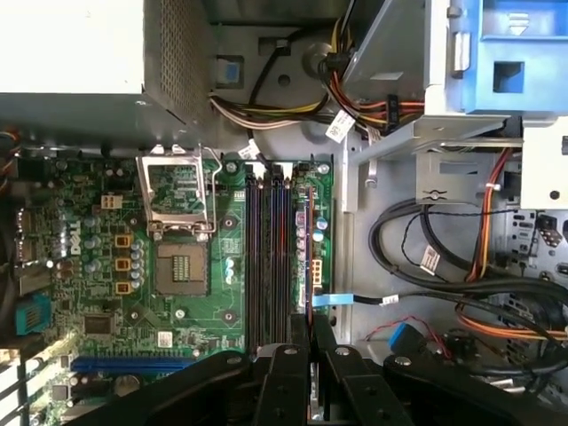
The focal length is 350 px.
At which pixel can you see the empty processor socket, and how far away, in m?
(182,270), 0.276 m

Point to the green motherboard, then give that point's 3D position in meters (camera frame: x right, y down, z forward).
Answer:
[226,257], at (-0.046, 0.032, 0.277)

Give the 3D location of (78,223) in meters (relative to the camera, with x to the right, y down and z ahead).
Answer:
(-0.162, 0.005, 0.274)

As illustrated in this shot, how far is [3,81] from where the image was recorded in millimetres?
130

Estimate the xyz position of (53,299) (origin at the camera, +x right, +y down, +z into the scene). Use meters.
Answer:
(-0.184, 0.066, 0.277)

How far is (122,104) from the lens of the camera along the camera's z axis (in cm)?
14.6

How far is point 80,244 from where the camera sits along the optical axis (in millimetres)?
275

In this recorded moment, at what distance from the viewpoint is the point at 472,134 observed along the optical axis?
6.34 inches

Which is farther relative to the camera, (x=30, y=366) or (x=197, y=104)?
(x=30, y=366)

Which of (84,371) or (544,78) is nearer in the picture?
(544,78)

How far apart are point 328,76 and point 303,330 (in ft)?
0.533

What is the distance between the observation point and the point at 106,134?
8.67 inches

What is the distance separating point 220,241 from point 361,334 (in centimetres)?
14.3

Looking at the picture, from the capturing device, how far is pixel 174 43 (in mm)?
167

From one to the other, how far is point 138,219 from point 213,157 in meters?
0.077

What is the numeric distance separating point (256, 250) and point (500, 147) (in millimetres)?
188

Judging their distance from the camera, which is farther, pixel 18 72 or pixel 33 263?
pixel 33 263

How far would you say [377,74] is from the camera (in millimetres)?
212

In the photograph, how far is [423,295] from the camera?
0.270 m
